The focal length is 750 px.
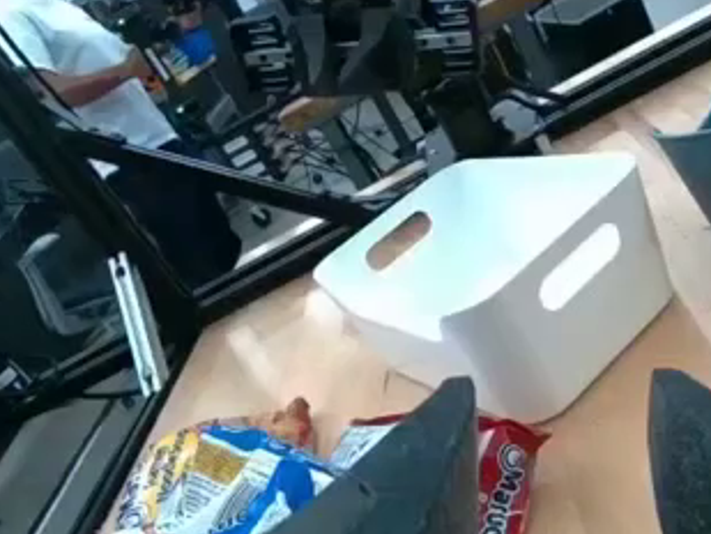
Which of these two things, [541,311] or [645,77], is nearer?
[541,311]

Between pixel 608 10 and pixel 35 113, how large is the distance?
1.90 m

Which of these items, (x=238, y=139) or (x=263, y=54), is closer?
(x=263, y=54)

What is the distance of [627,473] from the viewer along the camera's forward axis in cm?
32.1

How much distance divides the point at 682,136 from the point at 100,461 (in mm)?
532

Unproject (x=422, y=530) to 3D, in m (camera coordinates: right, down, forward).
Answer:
(0.006, 0.022, 0.062)

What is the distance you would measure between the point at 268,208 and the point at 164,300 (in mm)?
145

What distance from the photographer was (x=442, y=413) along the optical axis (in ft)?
0.30

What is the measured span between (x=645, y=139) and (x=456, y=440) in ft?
1.98

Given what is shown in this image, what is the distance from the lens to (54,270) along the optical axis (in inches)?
31.69

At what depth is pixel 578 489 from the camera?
0.33 meters

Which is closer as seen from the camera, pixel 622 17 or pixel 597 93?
pixel 597 93

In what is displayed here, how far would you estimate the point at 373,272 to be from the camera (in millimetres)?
522

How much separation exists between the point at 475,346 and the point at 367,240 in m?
0.17

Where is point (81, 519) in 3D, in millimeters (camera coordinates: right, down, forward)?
(-205, 193, 606)

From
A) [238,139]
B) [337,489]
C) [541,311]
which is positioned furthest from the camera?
[238,139]

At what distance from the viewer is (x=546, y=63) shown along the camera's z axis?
2250 mm

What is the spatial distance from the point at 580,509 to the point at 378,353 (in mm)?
238

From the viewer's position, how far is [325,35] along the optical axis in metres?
0.55

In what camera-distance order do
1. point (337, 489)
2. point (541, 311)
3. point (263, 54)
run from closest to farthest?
point (337, 489) < point (541, 311) < point (263, 54)

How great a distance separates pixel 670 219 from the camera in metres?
0.48

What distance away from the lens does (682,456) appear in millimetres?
83

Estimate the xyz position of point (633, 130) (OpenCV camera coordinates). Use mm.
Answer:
(251, -125, 647)
